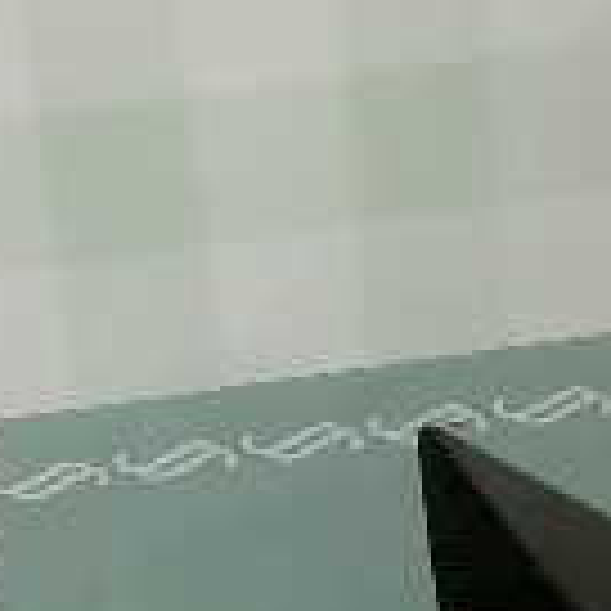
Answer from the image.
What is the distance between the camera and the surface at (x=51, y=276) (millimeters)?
274 millimeters
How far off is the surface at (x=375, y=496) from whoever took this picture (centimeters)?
29.6 centimeters
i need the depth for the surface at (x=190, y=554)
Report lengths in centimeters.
29.3 centimeters
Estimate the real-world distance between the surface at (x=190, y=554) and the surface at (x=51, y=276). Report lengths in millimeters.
85 millimeters
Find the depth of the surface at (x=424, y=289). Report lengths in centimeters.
28.7 centimeters
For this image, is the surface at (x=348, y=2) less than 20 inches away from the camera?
yes
